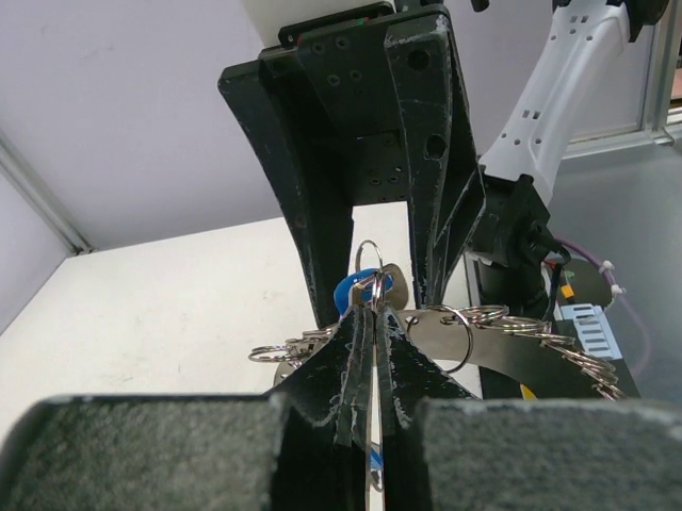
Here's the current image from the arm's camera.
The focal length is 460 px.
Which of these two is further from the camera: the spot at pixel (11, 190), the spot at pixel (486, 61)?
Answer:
spot at pixel (11, 190)
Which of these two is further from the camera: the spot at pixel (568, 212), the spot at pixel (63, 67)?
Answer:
spot at pixel (63, 67)
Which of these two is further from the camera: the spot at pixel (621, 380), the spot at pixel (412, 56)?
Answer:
spot at pixel (621, 380)
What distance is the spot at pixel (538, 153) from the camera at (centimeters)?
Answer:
39.2
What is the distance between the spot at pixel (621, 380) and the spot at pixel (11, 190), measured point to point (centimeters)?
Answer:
91.3
